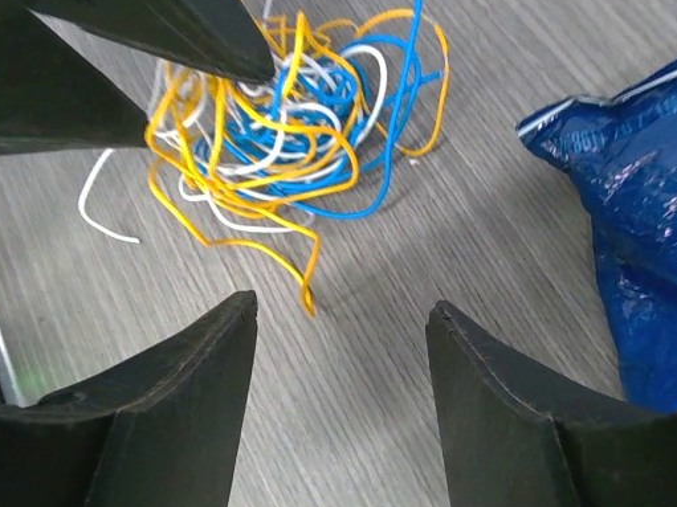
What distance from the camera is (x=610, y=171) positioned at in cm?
13.6

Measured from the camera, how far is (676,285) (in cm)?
12.6

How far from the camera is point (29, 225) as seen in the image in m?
0.261

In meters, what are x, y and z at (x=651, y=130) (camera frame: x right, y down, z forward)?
(0.082, -0.032, 0.132)

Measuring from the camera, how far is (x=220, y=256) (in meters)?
0.215

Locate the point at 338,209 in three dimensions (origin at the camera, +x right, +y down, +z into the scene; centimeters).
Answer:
(0.0, -1.7, 19.6)

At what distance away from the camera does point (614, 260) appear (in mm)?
146

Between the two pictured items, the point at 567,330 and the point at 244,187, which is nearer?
the point at 567,330

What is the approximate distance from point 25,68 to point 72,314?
12.7cm

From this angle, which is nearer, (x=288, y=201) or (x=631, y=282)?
(x=631, y=282)

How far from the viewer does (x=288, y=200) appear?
19.2 centimetres

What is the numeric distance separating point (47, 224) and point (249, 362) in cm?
16.8

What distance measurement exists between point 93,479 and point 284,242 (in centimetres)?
14.9

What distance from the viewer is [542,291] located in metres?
0.166

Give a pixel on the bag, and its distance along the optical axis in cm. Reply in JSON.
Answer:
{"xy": [664, 223], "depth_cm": 12.5}

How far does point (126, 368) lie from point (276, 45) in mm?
152

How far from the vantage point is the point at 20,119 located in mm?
147

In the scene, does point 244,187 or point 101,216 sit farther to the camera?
point 101,216
